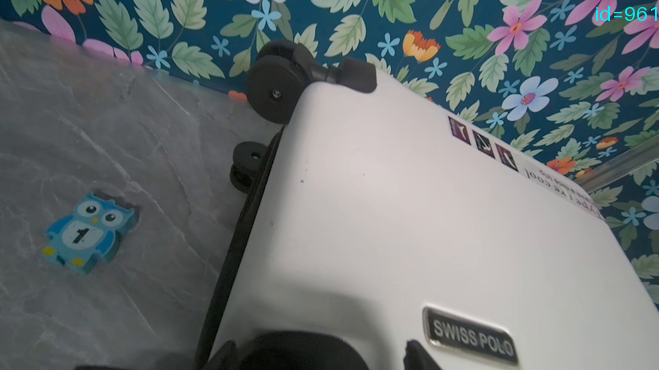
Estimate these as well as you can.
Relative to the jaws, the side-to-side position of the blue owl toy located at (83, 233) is 23 centimetres left.
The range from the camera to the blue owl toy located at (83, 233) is 26 centimetres.
